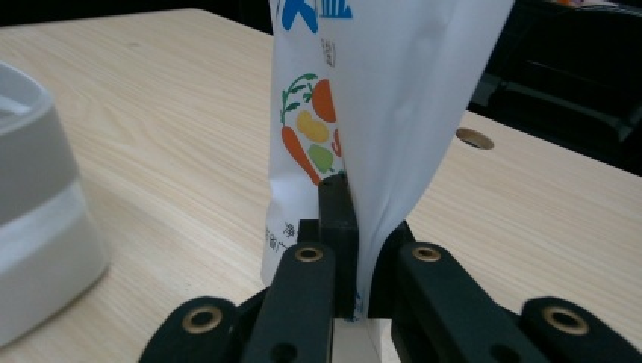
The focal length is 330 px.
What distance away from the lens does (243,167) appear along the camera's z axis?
0.28 m

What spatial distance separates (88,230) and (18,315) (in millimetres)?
43

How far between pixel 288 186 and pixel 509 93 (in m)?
1.37

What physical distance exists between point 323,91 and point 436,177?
0.25 metres

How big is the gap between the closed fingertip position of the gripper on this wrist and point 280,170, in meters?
0.03

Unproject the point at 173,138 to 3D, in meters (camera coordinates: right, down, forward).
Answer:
(-0.130, -0.038, 0.291)

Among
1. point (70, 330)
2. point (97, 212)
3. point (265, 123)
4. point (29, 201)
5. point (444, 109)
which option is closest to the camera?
point (444, 109)

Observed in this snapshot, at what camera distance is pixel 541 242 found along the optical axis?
27.5cm

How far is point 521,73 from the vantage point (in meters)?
1.26

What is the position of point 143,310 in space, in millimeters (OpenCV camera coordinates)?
(-93, 68, 171)

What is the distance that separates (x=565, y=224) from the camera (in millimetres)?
302

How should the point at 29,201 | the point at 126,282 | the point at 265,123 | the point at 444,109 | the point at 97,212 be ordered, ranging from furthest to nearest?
1. the point at 265,123
2. the point at 97,212
3. the point at 126,282
4. the point at 29,201
5. the point at 444,109

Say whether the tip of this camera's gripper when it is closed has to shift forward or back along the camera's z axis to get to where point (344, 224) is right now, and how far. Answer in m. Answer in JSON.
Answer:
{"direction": "back", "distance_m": 0.034}

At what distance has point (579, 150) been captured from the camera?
3.125ft

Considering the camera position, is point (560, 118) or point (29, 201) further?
point (560, 118)

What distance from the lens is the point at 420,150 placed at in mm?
67

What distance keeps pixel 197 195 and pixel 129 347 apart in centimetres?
11.0

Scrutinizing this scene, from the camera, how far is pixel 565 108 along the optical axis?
4.035ft

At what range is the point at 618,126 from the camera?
4.010 ft

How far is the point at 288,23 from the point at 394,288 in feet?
0.25

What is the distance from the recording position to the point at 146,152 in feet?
0.89

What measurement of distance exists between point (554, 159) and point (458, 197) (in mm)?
199

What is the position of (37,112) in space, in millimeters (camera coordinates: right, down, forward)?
(-103, -25, 118)

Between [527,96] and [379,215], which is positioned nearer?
[379,215]

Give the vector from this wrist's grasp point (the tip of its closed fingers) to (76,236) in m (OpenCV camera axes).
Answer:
(-0.123, 0.020, 0.041)

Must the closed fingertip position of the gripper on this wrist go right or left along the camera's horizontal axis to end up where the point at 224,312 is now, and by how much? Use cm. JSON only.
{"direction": "left", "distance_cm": 2.5}

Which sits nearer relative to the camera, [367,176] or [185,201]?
[367,176]
